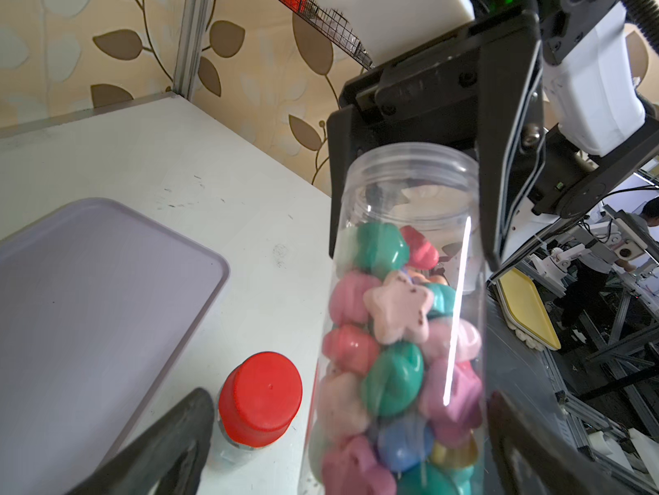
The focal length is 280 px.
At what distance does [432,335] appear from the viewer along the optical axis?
0.305ft

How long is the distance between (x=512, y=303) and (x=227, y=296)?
2.691ft

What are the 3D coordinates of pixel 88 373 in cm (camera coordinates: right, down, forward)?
(-24.7, 12.2, 30.5)

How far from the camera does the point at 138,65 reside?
61.8 cm

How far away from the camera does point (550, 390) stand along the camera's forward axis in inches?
27.30

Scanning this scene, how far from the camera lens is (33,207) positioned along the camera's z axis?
388 millimetres

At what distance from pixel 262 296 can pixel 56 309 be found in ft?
0.77

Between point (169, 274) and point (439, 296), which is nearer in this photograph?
point (439, 296)

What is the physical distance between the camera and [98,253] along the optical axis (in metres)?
0.39

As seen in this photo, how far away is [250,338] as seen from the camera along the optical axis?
0.41 metres

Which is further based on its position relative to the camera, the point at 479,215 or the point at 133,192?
the point at 133,192

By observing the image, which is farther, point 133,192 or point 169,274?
point 133,192

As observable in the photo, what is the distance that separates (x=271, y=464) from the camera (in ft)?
1.07

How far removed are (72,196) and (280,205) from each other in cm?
33.3

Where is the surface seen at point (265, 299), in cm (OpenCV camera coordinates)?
(-10.3, 7.9, 46.4)

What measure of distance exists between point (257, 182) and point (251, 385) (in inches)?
19.22

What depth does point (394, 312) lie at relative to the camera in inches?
3.87
